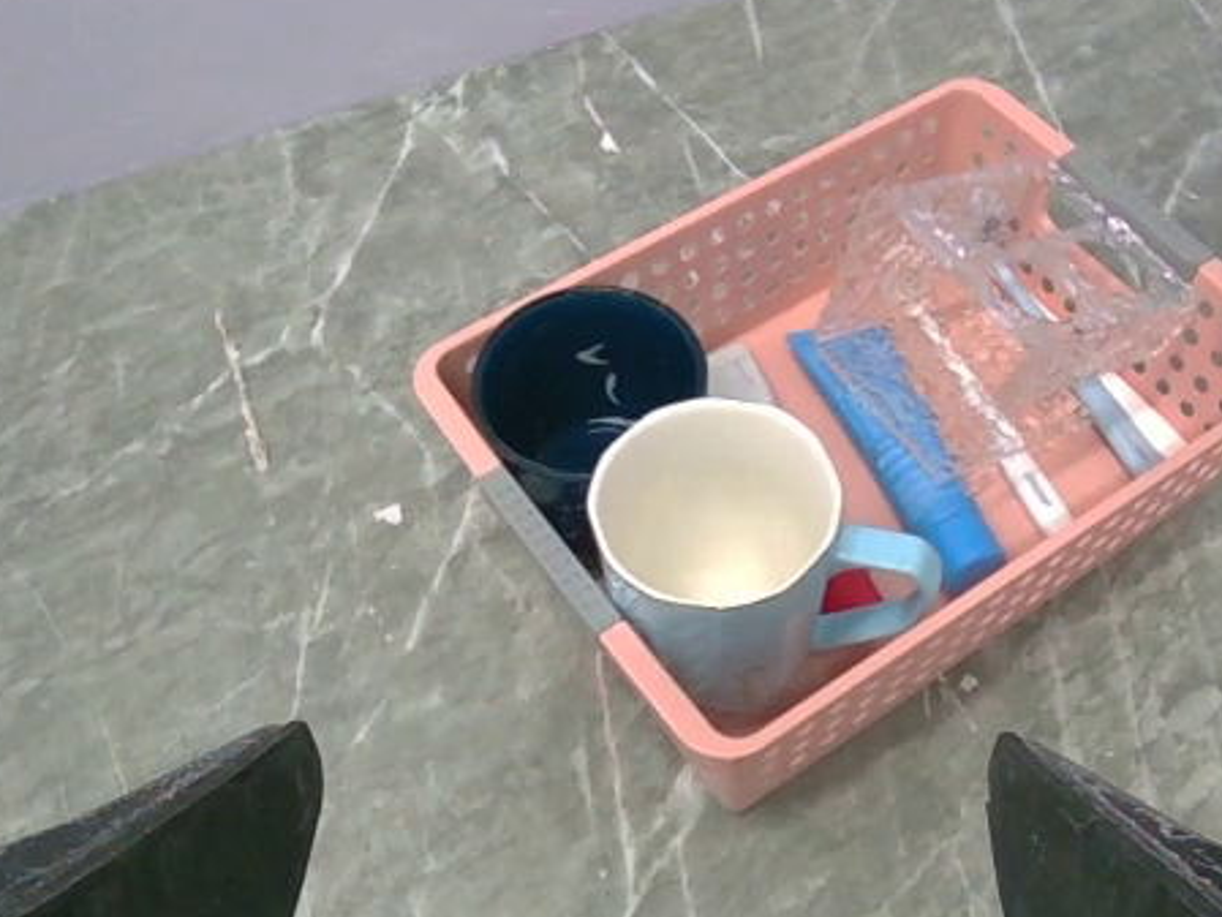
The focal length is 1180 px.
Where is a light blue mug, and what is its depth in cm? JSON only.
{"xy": [728, 542], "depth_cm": 39.8}
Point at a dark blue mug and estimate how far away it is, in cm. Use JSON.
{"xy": [591, 355], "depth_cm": 47.3}
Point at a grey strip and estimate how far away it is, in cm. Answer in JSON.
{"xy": [502, 491], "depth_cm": 42.9}
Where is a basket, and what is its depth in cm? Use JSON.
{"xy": [736, 259], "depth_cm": 51.6}
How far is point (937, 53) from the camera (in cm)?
66.3
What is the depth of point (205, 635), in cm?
49.4
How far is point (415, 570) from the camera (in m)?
0.51
